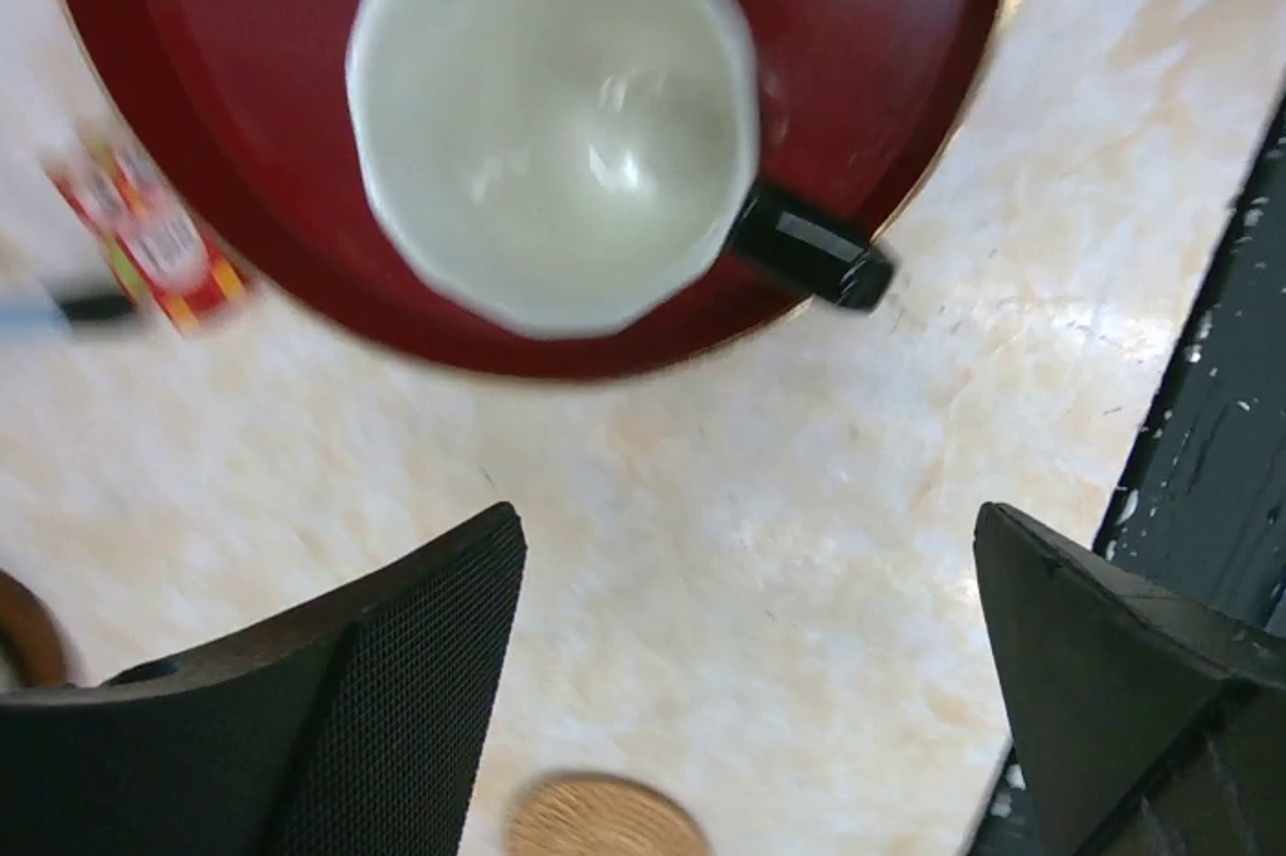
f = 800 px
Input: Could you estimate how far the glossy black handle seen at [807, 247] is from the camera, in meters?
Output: Roughly 0.168 m from the viewpoint.
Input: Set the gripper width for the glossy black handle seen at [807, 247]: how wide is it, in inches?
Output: I'd estimate 0.7 in.
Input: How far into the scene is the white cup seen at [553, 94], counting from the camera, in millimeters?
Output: 158 mm, roughly.
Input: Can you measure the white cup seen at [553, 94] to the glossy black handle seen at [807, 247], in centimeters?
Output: Somewhere around 5.9 cm.
